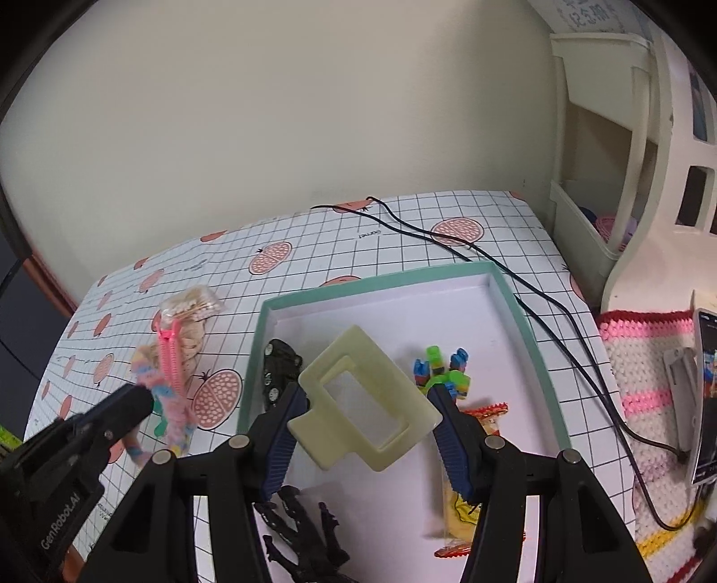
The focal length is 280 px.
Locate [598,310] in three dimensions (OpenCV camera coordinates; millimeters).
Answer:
(289, 8, 251)

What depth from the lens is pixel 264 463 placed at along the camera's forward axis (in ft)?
0.233

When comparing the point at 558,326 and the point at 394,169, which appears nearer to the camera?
the point at 558,326

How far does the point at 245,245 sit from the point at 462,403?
40.3 cm

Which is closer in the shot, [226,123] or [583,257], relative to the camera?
[583,257]

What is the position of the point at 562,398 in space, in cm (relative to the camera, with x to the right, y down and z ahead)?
(16.1, 7.8, 17.4)

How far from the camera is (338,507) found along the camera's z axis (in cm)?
15.6

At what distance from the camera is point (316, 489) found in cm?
16.7

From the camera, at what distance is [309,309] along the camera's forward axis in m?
0.279

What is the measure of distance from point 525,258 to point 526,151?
0.232 m

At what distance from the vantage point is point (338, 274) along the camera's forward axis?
1.073 feet

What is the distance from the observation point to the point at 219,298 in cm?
34.4

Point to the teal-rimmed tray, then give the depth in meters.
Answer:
(499, 299), 0.232 meters

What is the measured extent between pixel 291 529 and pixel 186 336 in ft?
0.784

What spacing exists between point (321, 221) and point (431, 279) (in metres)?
0.231

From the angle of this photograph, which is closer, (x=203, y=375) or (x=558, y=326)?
(x=558, y=326)

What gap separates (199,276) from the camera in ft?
1.314

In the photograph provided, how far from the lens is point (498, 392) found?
0.631 ft
